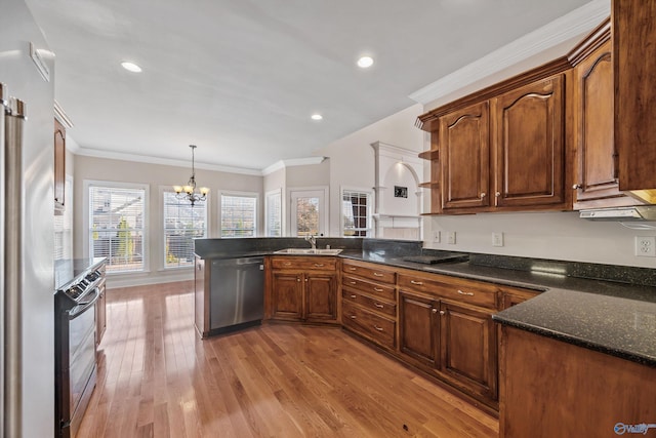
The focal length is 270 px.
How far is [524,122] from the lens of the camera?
1953mm

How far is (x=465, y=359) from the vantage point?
1937 mm

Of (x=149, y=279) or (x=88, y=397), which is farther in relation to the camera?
(x=149, y=279)

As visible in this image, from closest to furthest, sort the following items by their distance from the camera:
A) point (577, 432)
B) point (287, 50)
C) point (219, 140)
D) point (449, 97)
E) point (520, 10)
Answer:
point (577, 432) < point (520, 10) < point (287, 50) < point (449, 97) < point (219, 140)

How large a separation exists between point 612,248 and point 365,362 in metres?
2.03

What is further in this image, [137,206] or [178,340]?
[137,206]

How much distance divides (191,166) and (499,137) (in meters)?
6.11

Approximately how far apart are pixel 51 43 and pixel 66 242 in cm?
387

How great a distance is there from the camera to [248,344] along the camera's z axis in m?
2.89

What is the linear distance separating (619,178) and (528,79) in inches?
55.2

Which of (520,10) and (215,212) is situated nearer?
(520,10)

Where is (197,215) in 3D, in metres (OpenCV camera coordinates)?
(-3.06, -0.07, 6.34)

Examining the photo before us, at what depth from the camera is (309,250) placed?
3834 mm

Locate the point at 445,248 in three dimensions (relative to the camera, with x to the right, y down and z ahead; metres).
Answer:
(1.20, 0.30, 2.78)

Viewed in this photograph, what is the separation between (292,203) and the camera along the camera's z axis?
6066 mm

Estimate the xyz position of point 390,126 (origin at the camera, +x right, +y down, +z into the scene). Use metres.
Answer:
(1.48, -2.20, 6.46)

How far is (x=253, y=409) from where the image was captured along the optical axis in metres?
1.87

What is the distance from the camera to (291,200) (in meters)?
6.08

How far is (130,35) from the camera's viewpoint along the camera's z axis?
2039mm

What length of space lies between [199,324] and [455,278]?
2841mm

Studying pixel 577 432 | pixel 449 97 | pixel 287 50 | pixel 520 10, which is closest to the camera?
pixel 577 432

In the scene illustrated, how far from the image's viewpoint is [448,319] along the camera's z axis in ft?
6.74

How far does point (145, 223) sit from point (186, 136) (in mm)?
2415
